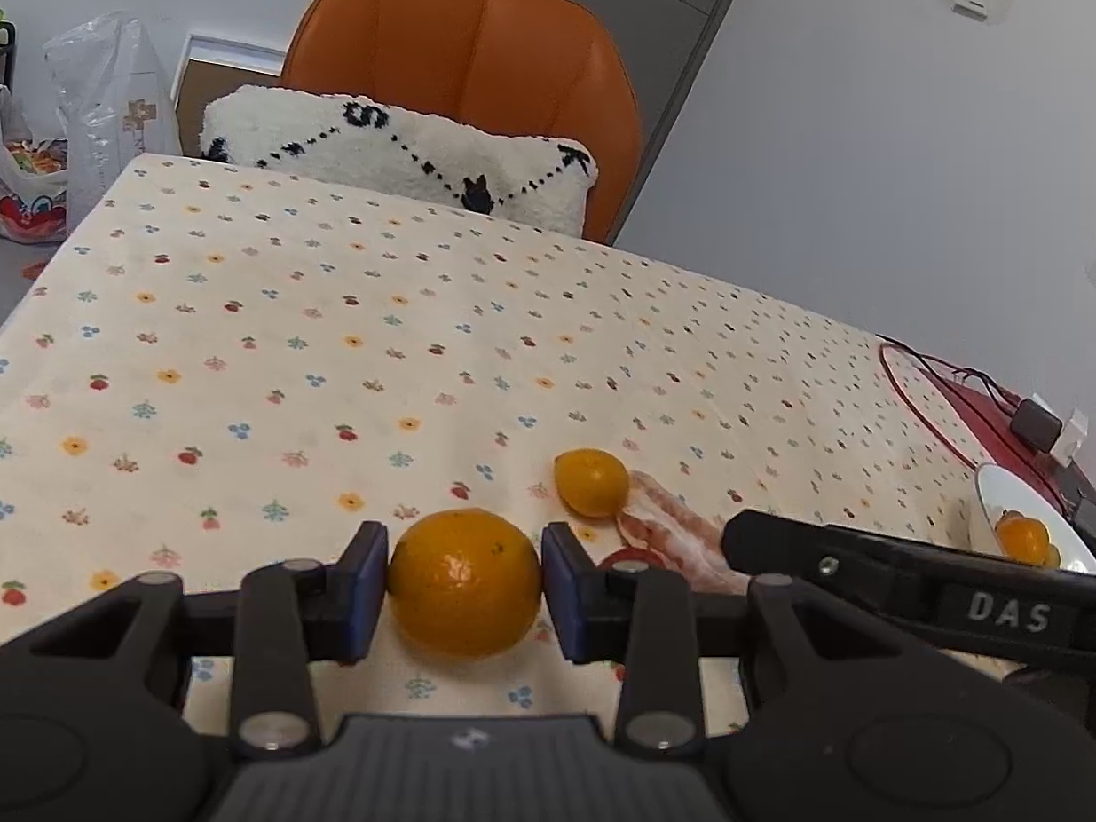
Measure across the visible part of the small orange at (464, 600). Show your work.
Real size ≈ 3.4 cm
Edge pixels: (464, 508), (464, 657)
Size in pixels = 657 − 508 = 149 px
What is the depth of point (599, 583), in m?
0.11
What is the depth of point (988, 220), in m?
0.88
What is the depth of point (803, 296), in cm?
131.3
